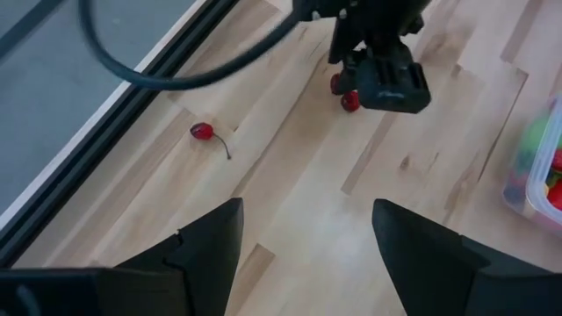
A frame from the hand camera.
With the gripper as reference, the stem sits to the left.
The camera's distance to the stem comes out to 311mm.
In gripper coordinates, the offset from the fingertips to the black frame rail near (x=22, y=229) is 257mm to the left, 96mm down and 130mm forward.
